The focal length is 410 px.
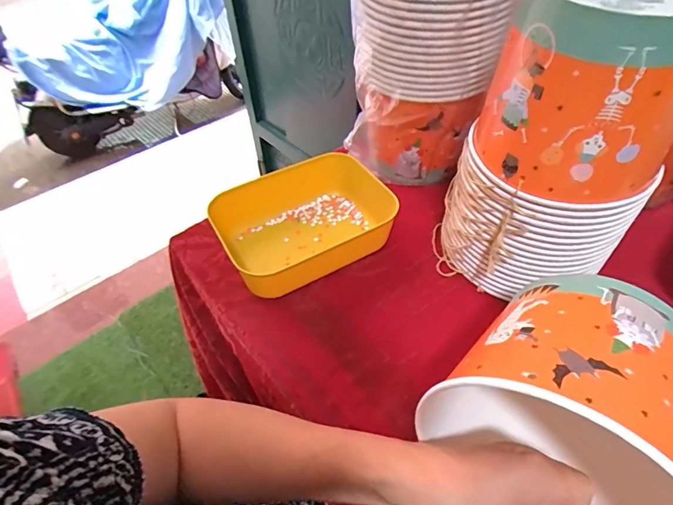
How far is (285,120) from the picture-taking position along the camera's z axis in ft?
4.314

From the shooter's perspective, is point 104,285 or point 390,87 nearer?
point 390,87

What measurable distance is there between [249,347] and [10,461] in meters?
0.221

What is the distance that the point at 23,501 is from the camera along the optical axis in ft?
0.636

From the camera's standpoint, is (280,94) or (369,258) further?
(280,94)

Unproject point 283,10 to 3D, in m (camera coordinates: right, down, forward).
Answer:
(-0.125, -0.575, 0.971)

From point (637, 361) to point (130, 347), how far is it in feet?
4.972

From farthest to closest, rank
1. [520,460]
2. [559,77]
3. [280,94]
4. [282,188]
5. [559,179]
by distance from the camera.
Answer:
[280,94] > [282,188] > [559,179] > [559,77] > [520,460]

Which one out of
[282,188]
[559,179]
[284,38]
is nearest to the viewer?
[559,179]

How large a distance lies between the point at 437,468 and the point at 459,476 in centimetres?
1.4

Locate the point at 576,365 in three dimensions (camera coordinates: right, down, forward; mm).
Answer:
(130, 61, 222)

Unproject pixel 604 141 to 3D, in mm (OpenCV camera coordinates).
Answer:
(189, -78, 288)

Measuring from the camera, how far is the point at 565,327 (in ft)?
0.819

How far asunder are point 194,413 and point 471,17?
0.431 metres

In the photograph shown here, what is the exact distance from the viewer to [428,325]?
0.414 metres

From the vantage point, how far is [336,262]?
0.442 m

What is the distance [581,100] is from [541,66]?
0.036m

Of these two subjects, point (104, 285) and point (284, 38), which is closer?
point (284, 38)

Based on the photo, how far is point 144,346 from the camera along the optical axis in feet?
4.748

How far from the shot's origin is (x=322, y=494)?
0.966 feet

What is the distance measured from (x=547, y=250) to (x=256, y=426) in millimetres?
293

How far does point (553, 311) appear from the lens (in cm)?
26.9

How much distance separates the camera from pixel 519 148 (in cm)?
32.3
